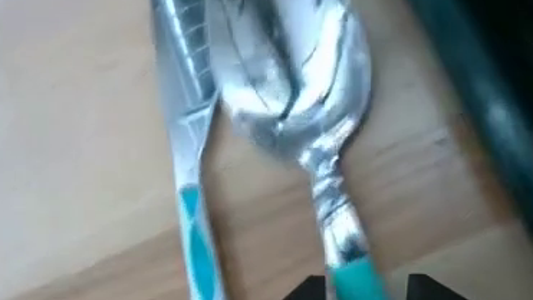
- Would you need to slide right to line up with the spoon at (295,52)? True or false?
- False.
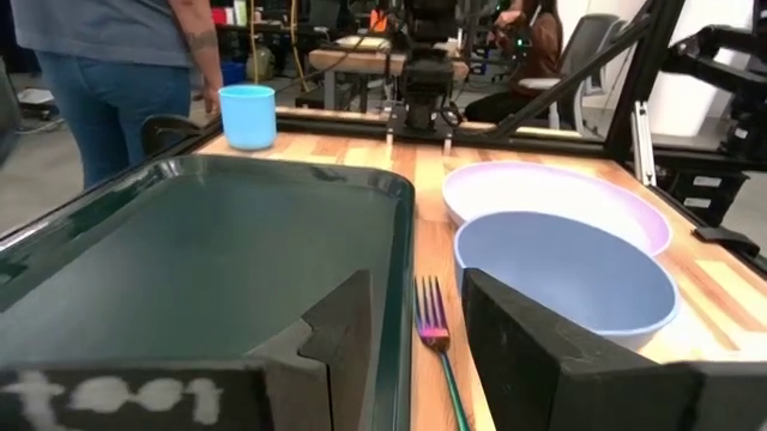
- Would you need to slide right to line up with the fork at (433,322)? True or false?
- True.
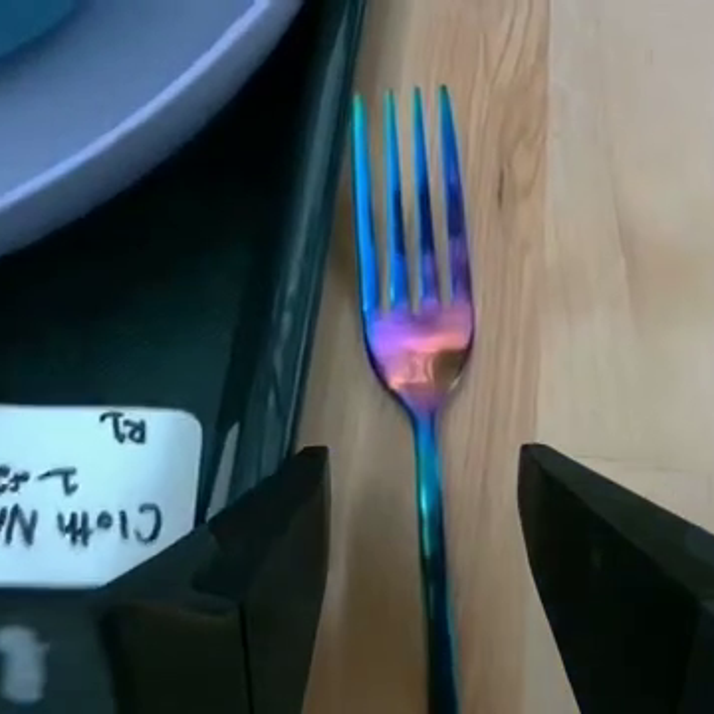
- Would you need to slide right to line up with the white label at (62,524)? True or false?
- False.
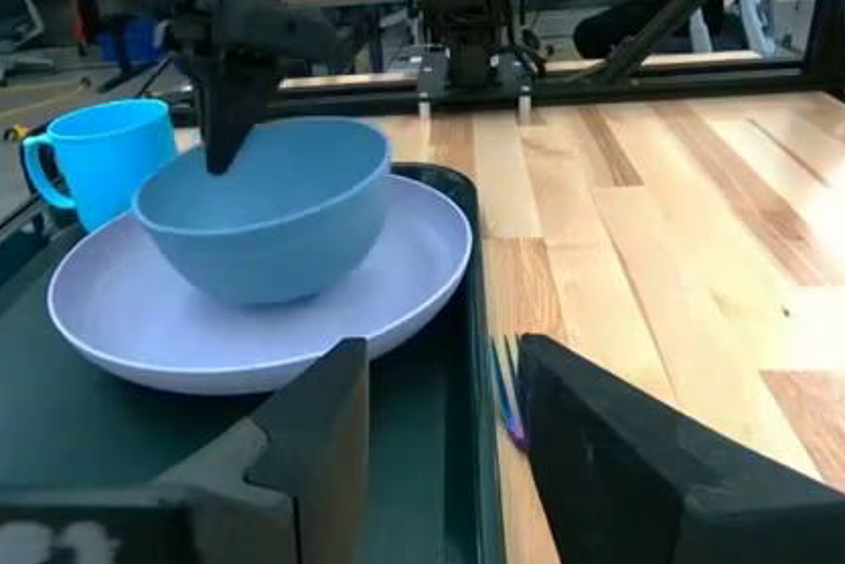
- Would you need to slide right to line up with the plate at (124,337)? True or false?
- False.
